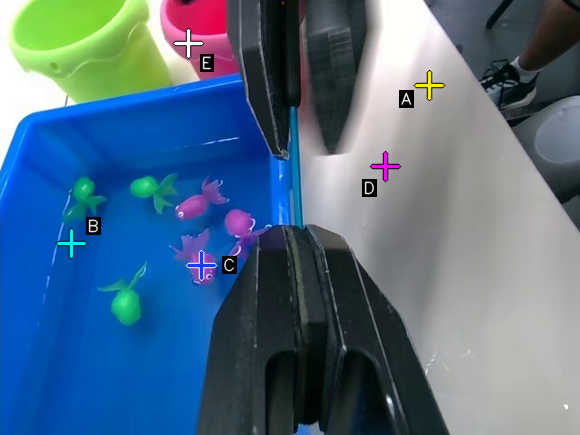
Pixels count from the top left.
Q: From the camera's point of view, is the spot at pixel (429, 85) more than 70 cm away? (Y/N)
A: N
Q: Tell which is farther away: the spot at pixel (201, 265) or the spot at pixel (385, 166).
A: the spot at pixel (385, 166)
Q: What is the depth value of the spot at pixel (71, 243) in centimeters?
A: 26.8 cm
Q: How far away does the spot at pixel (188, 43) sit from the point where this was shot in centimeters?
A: 26.8 cm
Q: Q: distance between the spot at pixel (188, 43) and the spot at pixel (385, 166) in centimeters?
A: 18.1 cm
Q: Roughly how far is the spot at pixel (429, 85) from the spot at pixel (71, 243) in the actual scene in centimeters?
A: 33.2 cm
